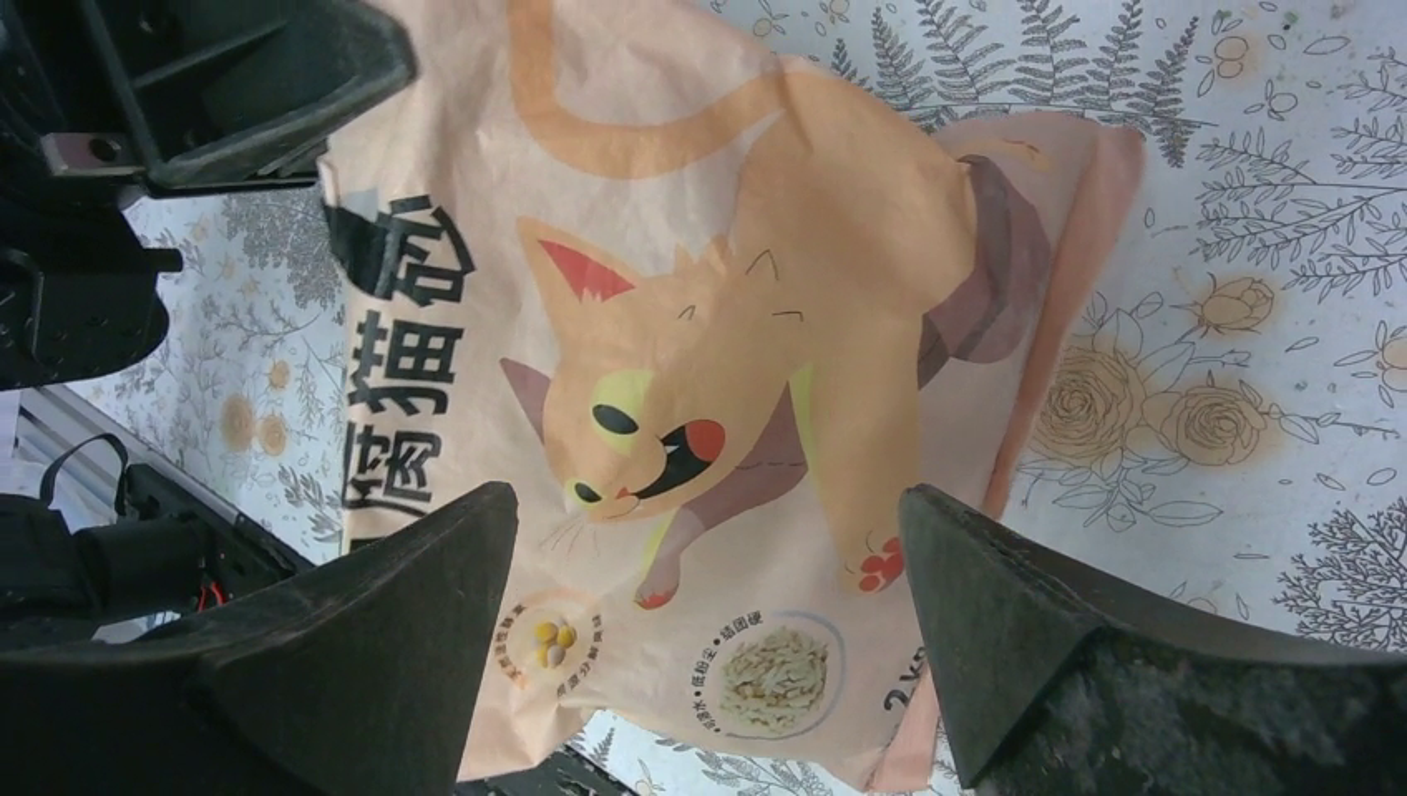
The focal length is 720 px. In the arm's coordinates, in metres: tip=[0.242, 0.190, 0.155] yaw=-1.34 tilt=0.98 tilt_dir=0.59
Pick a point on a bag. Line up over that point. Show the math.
Bag: at (613, 347)
Going straight down, the gripper lands at: (888, 456)
Error right in the picture ≈ -0.038 m
Error up in the picture ≈ 0.034 m
Picture right, in the arm's axes = (cos(yaw), sin(yaw)) = (cos(-1.34), sin(-1.34)) = (0.229, -0.973)
Picture up, in the arm's axes = (-sin(yaw), cos(yaw)) = (0.973, 0.229)
Move = error right * picture right + error up * picture up = -0.038 * (0.229, -0.973) + 0.034 * (0.973, 0.229) = (0.024, 0.045) m
Goal = tip + move = (0.242, 0.190) + (0.024, 0.045) = (0.266, 0.235) m
Length of the move = sqrt(0.024^2 + 0.045^2) = 0.051 m
Lined up before the move (within 0.02 m)? 0.051 >= 0.02, so no
